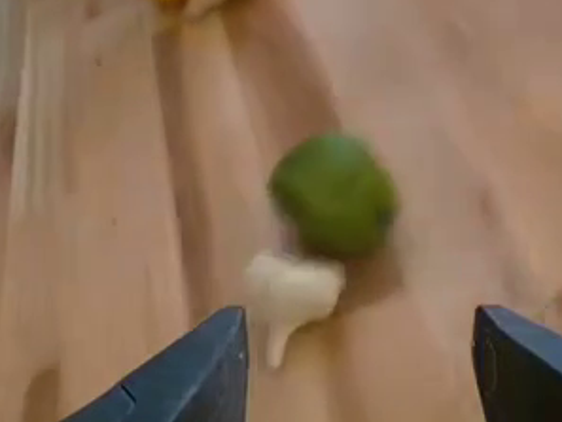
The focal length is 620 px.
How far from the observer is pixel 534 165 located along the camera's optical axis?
9.65 inches

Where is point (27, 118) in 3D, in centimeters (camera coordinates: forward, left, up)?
(36.7, 14.7, 5.4)

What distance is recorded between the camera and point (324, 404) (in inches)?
8.35

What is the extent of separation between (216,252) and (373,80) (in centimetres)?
11.6

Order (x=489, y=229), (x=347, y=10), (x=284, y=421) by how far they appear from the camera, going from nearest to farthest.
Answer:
(x=284, y=421) → (x=489, y=229) → (x=347, y=10)

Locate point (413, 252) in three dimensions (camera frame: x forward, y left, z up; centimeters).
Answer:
(23.8, -5.2, -1.6)

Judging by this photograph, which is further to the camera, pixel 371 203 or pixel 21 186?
pixel 21 186

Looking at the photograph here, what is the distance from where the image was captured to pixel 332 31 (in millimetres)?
334

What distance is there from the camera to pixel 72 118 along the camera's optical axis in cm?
35.5

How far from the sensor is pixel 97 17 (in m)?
0.413

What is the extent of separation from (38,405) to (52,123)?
0.561ft

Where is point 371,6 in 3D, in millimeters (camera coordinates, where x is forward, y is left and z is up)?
(338, -51, 112)

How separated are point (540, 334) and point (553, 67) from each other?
0.220m

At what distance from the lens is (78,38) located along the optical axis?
0.403 m

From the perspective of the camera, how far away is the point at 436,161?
261mm

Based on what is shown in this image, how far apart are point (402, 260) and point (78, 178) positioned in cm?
17.6

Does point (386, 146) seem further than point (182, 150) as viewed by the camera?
No

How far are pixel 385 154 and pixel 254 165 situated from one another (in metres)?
0.062

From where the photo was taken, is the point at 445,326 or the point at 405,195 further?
the point at 405,195

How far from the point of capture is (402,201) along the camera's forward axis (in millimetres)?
253

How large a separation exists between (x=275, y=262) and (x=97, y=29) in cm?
24.8

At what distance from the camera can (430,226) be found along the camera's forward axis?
0.242m

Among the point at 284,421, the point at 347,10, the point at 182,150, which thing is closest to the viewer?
the point at 284,421
